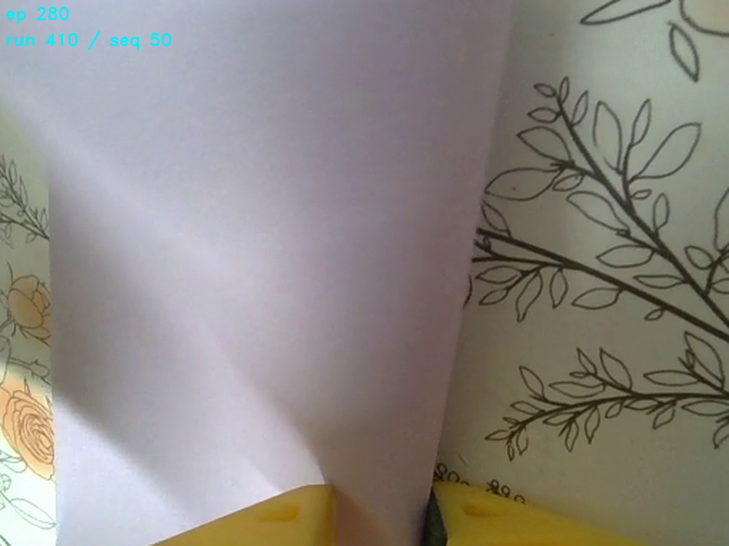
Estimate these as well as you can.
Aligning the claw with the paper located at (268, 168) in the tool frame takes 2 cm to the left and 5 cm up.
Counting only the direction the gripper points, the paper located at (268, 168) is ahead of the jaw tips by 2 cm.
